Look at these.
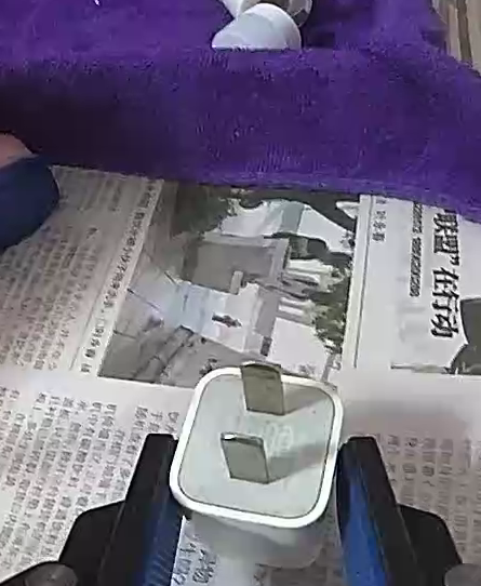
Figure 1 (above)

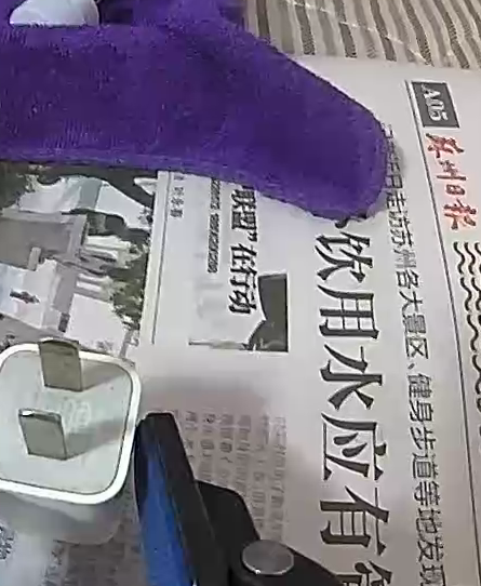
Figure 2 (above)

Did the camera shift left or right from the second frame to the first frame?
Left.
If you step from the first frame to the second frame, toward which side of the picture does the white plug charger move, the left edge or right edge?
Left edge.
